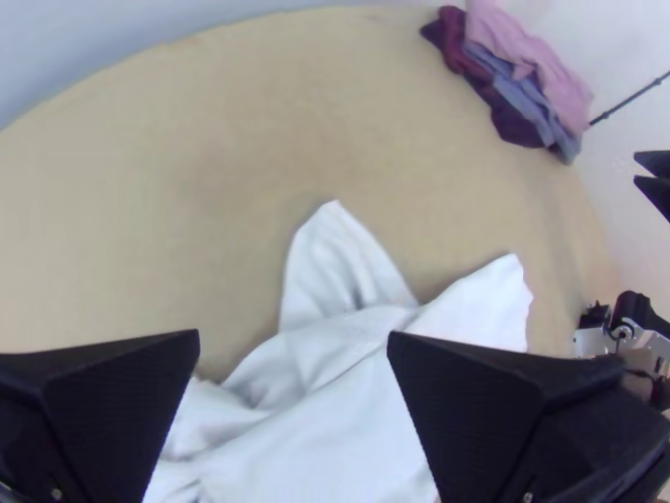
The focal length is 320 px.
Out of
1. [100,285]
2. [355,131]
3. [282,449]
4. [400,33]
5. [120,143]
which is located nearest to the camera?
[282,449]

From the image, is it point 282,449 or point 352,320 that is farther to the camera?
point 352,320

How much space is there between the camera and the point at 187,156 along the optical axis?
271 millimetres

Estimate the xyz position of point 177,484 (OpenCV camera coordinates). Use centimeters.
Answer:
(-10.5, 16.7, 16.2)

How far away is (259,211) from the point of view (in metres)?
0.283

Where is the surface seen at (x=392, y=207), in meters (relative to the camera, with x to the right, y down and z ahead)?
(0.061, -0.046, 0.334)

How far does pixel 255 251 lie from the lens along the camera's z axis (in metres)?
0.274

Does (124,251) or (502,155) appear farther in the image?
(502,155)

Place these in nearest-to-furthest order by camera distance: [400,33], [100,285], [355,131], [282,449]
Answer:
[282,449]
[100,285]
[355,131]
[400,33]

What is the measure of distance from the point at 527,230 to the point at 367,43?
0.354 meters

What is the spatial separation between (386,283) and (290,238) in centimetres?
10.3

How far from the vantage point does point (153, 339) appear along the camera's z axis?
0.074m

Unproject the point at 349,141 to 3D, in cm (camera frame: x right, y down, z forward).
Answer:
(1.8, -12.0, 33.7)

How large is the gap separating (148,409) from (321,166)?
0.932 ft

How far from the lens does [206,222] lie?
0.265 meters

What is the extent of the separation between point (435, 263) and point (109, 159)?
0.352 meters

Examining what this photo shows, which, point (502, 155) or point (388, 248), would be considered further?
point (502, 155)

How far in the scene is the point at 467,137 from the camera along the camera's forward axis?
412mm

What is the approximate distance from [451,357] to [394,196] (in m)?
0.280

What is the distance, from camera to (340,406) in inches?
7.75

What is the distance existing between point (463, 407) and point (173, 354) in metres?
0.079

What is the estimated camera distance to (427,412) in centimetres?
8.2

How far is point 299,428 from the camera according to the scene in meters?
0.184
